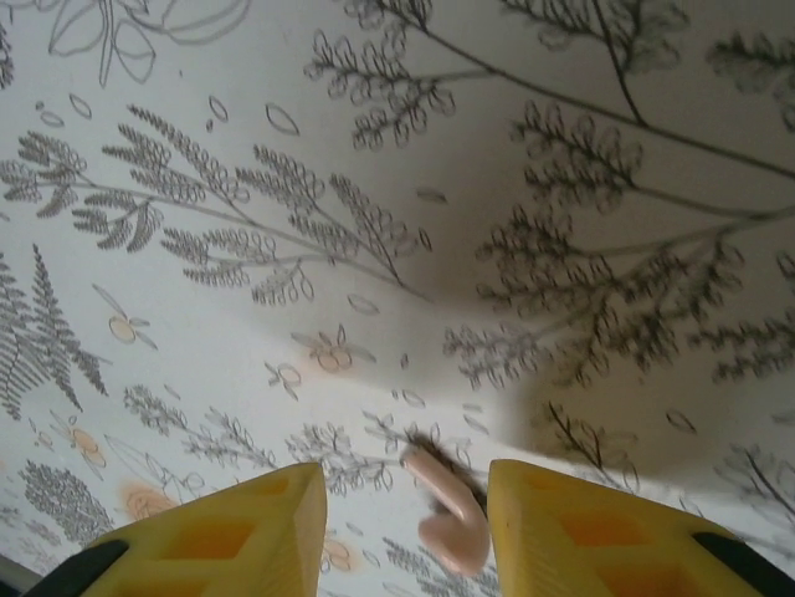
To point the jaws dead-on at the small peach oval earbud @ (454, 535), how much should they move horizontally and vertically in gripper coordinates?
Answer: right: 0.4 inches and down: 0.9 inches
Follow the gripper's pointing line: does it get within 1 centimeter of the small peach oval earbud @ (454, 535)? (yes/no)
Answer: no
